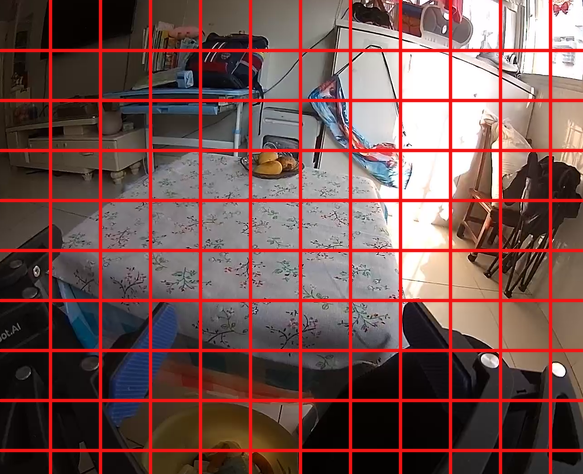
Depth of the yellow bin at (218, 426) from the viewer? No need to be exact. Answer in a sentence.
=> The yellow bin at (218, 426) lies at roughly 36 cm from the camera.
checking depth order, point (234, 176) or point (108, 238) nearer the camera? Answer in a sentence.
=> For point (234, 176) versus point (108, 238), closer to the camera is point (108, 238).
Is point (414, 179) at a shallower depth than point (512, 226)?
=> Nope
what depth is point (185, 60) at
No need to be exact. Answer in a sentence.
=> The photo places point (185, 60) at a depth of 129 cm.
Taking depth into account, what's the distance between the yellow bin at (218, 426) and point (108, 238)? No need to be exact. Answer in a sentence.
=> distance from the yellow bin at (218, 426) to point (108, 238) is roughly 34 cm
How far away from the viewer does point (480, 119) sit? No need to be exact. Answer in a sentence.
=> In camera coordinates, point (480, 119) has a depth of 113 cm.
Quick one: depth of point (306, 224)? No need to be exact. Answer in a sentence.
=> From the viewpoint of this photo, point (306, 224) is 45 cm away.
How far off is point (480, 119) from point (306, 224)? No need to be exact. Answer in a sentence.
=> The distance of point (306, 224) from point (480, 119) is about 134 cm.
